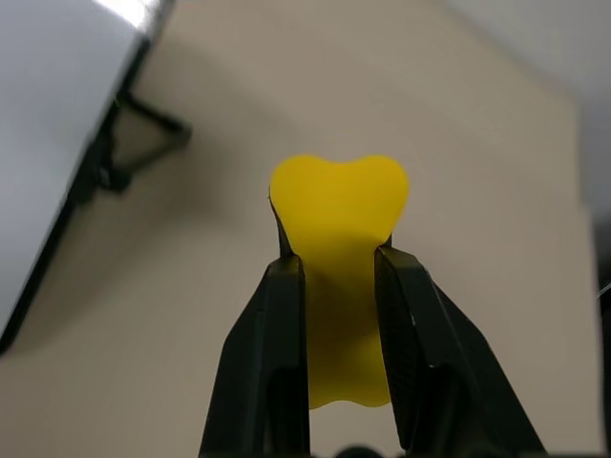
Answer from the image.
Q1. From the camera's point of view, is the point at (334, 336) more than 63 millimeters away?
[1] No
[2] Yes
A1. [2]

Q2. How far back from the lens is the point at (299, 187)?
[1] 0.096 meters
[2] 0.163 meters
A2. [1]

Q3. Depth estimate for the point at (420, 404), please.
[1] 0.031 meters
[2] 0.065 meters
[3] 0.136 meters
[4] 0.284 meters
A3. [2]

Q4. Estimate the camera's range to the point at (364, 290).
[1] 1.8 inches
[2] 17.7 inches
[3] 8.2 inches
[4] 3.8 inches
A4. [4]

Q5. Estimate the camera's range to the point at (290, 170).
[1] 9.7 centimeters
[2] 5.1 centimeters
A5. [1]

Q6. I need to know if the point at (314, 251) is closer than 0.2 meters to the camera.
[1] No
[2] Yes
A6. [2]

